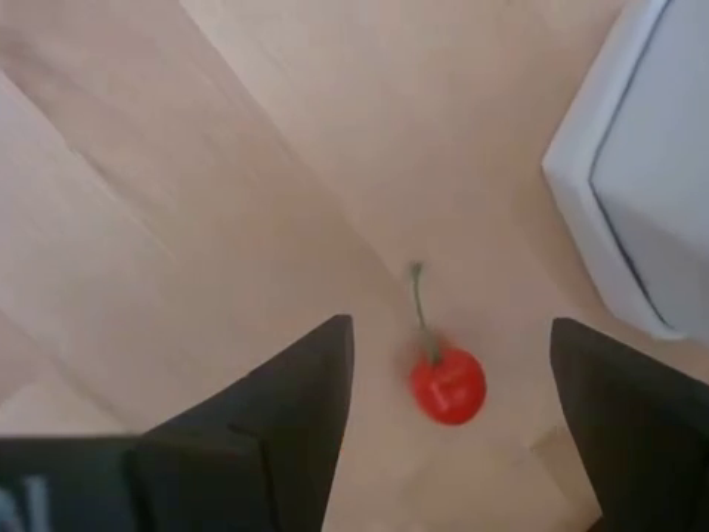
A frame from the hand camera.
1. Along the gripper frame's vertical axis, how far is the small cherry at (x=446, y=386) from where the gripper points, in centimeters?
Go 4 cm down.
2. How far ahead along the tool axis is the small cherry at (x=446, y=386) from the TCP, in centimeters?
4 cm from the fingertips.
